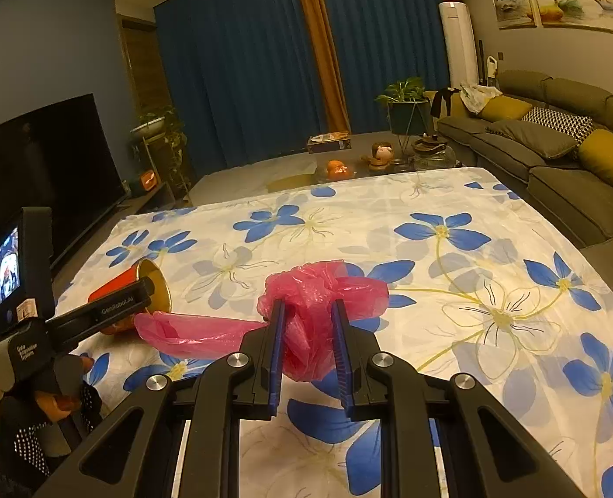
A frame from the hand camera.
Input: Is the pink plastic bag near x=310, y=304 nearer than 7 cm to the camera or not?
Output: No
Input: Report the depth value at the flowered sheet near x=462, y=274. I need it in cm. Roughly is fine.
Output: 23 cm
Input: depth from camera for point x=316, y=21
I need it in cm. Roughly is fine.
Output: 219 cm
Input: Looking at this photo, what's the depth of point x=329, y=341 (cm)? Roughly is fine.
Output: 11 cm
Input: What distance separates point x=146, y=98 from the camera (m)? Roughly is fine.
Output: 2.14 m
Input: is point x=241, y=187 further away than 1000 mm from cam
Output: Yes
